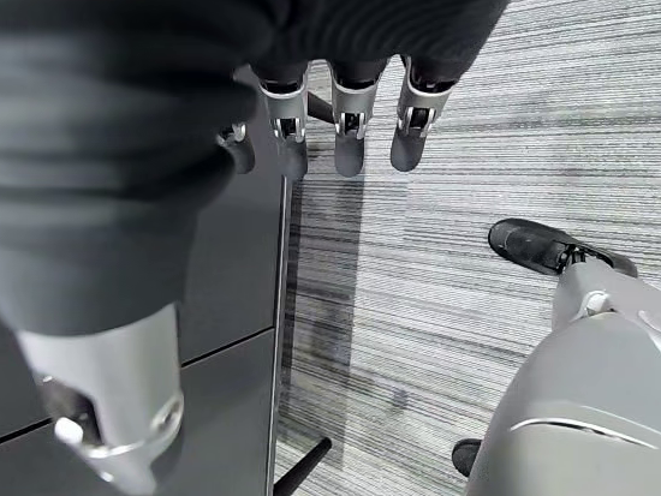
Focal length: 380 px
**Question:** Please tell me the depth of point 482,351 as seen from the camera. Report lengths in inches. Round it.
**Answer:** Approximately 25 inches

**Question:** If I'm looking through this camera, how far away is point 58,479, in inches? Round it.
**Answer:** Approximately 12 inches

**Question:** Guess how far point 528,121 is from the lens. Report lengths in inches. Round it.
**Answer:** Approximately 23 inches

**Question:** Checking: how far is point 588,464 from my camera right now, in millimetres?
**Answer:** Approximately 99 millimetres

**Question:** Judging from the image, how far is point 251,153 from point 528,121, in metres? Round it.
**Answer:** Approximately 0.55 metres

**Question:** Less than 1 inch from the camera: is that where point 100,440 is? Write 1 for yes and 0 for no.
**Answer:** 0

